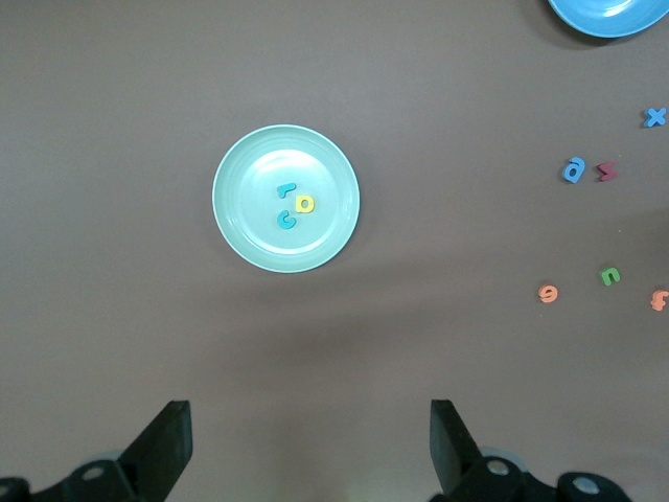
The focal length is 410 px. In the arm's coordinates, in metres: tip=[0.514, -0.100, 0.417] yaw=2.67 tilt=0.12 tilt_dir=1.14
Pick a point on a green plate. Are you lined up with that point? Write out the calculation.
Green plate: pixel (286, 192)
Where the gripper would land: (328, 238)
Offset right in the picture ≈ -0.056 m
Offset up in the picture ≈ 0.064 m
Picture right, in the arm's axes = (cos(yaw), sin(yaw)) = (cos(2.67), sin(2.67)) = (-0.891, 0.454)
Picture up, in the arm's axes = (-sin(yaw), cos(yaw)) = (-0.454, -0.891)
Move = offset right × picture right + offset up × picture up = -0.056 × (-0.891, 0.454) + 0.064 × (-0.454, -0.891) = (0.021, -0.082) m
New position = tip + move = (0.514, -0.100) + (0.021, -0.082) = (0.535, -0.182) m
Distance to move = √(0.021² + (-0.082)²) = 0.085 m
Lined up (within 0.02 m)? 0.085 ≥ 0.02, so no
